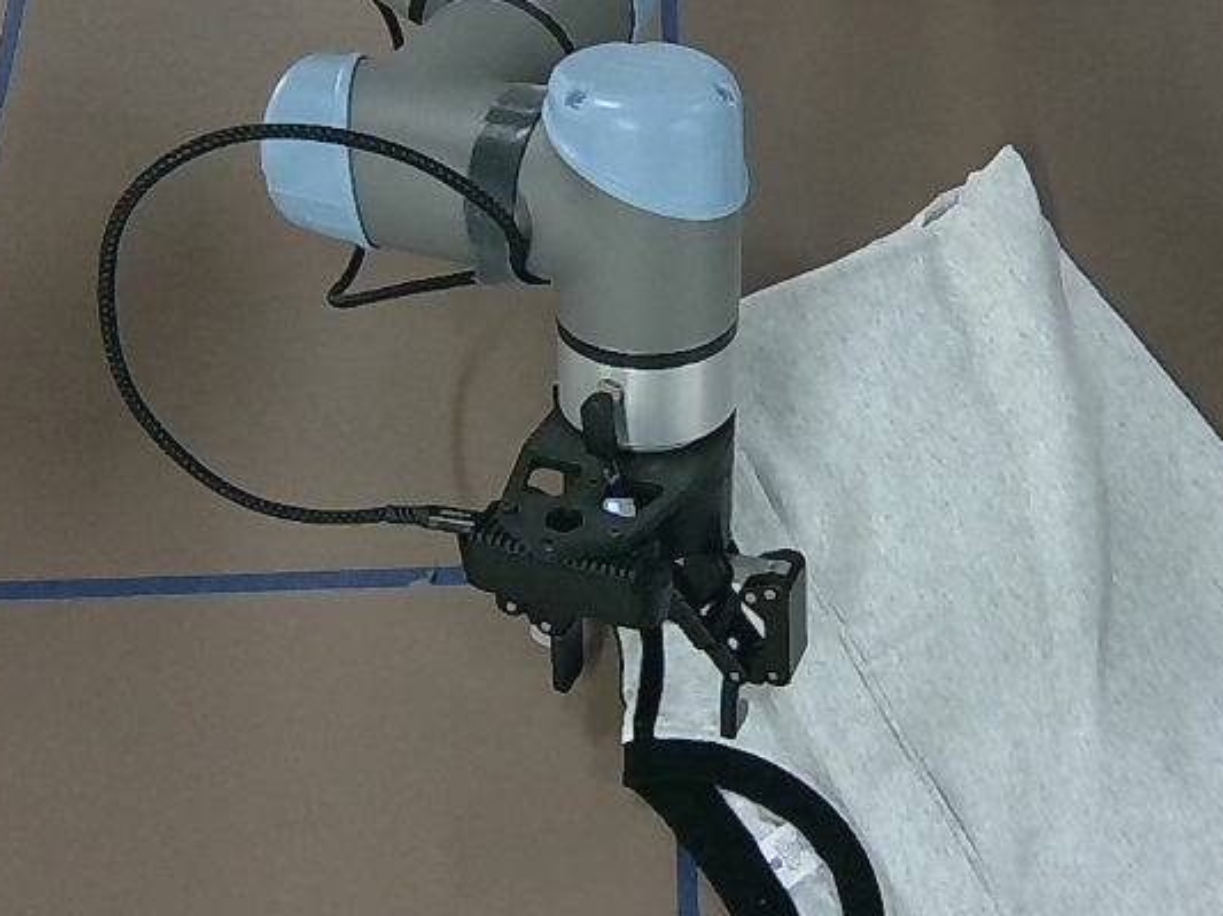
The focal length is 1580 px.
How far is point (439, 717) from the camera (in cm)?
79.9
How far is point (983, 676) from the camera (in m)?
0.807
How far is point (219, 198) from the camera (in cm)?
91.8
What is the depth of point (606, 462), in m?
0.638
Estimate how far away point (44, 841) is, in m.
0.762
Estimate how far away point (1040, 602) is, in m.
0.826
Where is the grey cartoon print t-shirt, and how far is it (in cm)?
(1136, 868), 77.0 cm
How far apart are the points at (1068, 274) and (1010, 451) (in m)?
0.112
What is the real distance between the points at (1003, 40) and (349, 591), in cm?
50.7
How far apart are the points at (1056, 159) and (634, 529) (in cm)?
44.2
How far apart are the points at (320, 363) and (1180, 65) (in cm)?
54.5
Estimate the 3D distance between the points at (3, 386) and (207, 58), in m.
0.232
